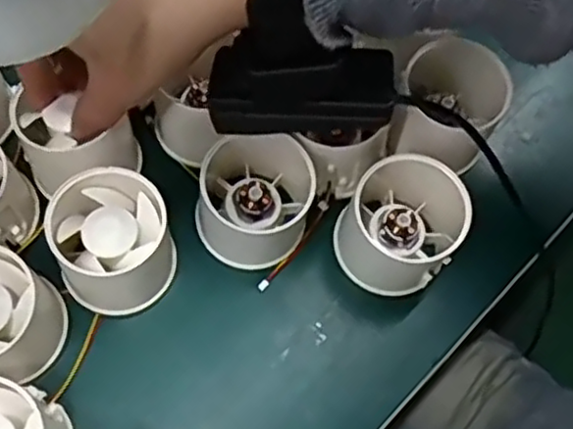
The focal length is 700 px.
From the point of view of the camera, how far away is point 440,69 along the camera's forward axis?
14.71 inches

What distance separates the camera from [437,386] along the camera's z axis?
1.792 feet

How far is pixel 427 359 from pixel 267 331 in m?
0.078

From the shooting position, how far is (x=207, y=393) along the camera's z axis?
32.8cm

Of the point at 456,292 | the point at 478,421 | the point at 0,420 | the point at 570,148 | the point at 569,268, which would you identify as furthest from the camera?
the point at 569,268

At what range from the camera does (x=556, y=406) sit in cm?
51.4

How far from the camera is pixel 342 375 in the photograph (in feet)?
1.103

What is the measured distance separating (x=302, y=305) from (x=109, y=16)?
0.169 metres

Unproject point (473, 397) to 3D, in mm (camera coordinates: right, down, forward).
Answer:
(139, 136, 530)

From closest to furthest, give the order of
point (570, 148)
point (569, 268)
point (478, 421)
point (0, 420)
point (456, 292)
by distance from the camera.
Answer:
1. point (0, 420)
2. point (456, 292)
3. point (570, 148)
4. point (478, 421)
5. point (569, 268)

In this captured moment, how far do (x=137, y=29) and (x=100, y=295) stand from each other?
14.2 centimetres

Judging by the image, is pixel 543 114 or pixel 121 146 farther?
pixel 543 114

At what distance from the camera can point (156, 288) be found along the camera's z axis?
1.117ft

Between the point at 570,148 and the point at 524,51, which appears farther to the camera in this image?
the point at 570,148

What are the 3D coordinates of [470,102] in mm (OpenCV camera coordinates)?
(98, -60, 380)

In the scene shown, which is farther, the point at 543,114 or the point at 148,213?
the point at 543,114

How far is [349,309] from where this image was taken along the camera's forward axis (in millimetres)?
349

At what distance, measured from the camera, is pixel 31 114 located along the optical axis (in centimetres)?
31.6

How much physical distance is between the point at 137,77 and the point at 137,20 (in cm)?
2.4

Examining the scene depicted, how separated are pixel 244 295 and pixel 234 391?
0.047 m

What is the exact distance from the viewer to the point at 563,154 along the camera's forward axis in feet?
1.286

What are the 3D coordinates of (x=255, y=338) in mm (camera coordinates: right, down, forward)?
(-15, 60, 337)

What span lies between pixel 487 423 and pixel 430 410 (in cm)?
4.3
